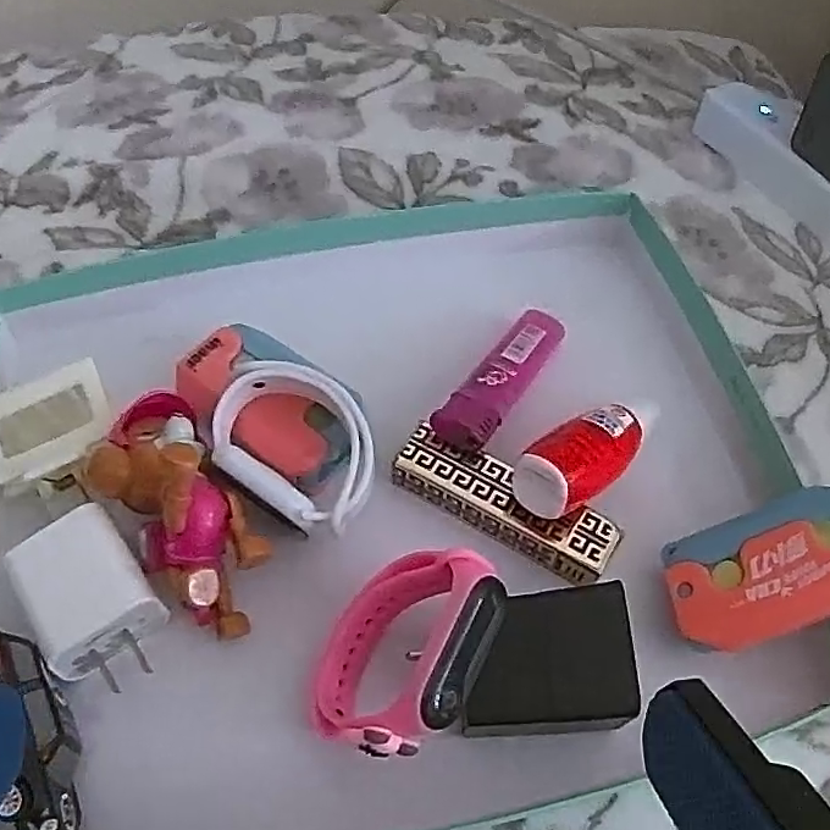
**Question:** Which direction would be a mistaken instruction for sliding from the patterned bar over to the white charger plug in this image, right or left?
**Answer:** right

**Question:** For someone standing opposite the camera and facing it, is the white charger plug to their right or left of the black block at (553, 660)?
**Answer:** right

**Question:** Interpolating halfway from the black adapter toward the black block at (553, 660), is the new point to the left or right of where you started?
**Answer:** left

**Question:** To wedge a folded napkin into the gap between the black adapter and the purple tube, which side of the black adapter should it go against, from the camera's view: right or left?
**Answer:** left

